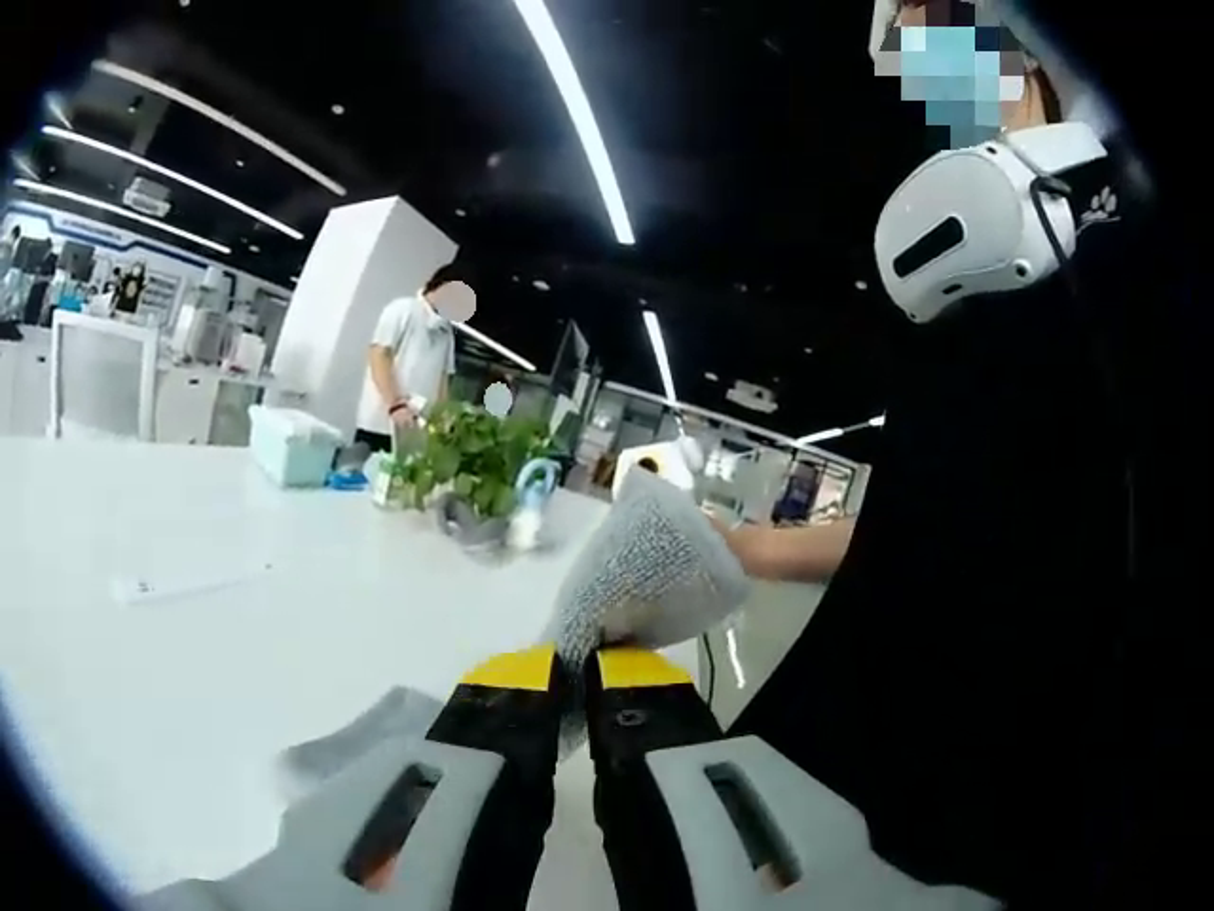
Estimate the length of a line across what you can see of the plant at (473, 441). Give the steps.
Real size: about 19.7 cm
Opposite edges: (461, 495), (482, 409)
Size in the image = sqrt((482 - 461)^2 + (495 - 409)^2) = 89 px
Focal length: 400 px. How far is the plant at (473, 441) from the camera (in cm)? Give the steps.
Depth = focal length * real size / size in the image = 400 * 19.7 / 89 = 88.5 cm
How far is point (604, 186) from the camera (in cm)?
204.1
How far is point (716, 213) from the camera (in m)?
2.298
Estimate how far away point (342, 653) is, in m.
0.328
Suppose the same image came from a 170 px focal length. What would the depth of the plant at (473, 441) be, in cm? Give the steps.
Depth = focal length * real size / size in the image = 170 * 19.7 / 89 = 37.6 cm
